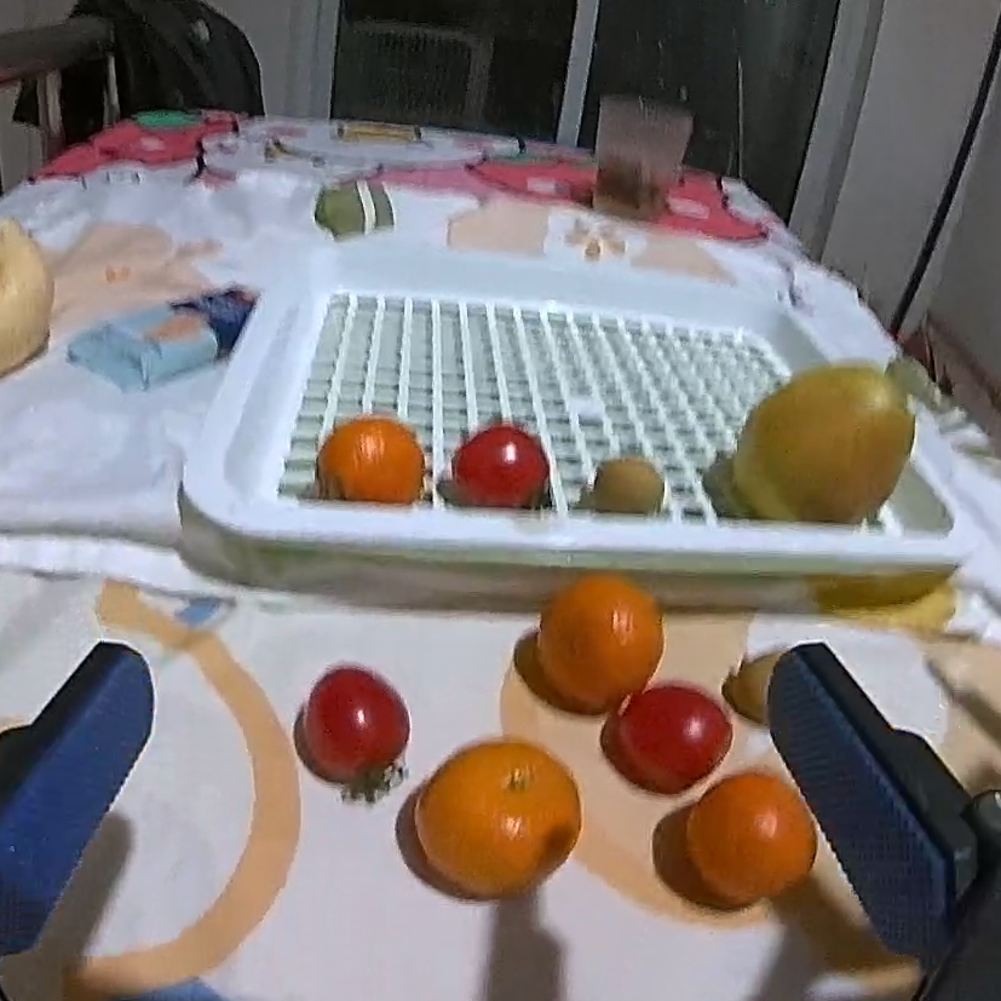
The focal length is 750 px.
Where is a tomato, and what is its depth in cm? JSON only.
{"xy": [500, 461], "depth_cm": 26.4}
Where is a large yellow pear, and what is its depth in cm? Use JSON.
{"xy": [827, 444], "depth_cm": 25.1}
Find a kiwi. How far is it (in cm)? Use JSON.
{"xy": [623, 484], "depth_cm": 27.0}
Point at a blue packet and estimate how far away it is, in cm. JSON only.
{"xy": [162, 338], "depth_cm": 34.4}
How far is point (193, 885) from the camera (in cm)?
15.6
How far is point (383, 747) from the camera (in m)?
0.18
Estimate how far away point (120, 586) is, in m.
0.23
